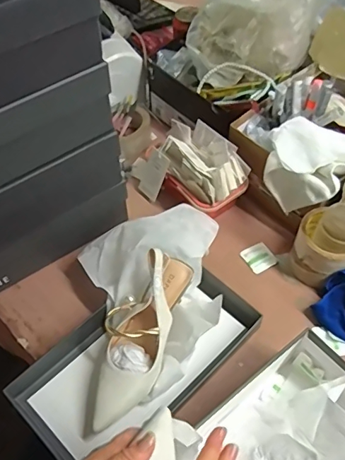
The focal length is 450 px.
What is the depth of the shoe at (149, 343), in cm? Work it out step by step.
Edge pixels: (158, 249), (98, 432)
Real size across the line of sight ≈ 24.2 cm
Size in the image = sqrt((158 - 98)^2 + (432 - 249)^2) = 193 px
Depth = focal length * real size / size in the image = 450 * 24.2 / 193 = 56.4 cm
